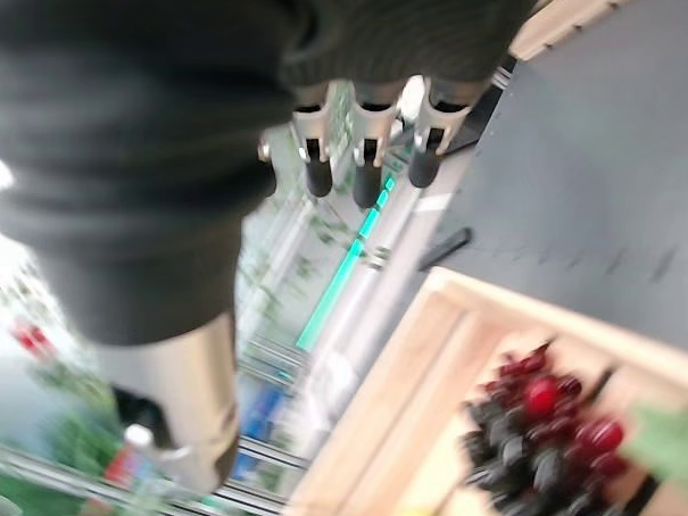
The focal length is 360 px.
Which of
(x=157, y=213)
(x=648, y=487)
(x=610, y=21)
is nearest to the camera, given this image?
(x=157, y=213)

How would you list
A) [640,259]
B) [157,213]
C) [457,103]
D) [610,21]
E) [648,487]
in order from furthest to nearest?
[610,21], [640,259], [648,487], [457,103], [157,213]

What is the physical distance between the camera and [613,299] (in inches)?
14.00

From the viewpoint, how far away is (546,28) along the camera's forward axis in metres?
0.737

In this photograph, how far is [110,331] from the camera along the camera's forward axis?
61mm

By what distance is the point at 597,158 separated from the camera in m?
0.474

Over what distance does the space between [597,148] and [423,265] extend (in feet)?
1.009

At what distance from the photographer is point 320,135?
161mm

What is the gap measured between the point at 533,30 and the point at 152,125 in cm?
92.4

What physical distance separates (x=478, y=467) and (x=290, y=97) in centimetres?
31.9

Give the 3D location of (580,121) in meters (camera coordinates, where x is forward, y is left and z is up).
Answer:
(0.544, -0.334, 0.194)

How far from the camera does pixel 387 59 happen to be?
7.3 centimetres

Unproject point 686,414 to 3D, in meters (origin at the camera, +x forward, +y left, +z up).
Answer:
(0.227, -0.210, -0.096)

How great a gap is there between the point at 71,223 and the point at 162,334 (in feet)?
0.079

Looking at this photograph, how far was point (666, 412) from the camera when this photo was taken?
0.236 meters

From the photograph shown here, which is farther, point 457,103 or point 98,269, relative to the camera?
point 457,103

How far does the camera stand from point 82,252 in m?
0.051

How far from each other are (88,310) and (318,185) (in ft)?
0.488

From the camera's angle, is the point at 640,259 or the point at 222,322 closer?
the point at 222,322

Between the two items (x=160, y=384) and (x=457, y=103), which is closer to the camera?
(x=160, y=384)

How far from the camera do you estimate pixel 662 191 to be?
368mm

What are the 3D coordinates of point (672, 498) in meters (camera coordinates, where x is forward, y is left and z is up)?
(0.234, -0.212, -0.155)

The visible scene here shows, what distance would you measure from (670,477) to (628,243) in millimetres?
221
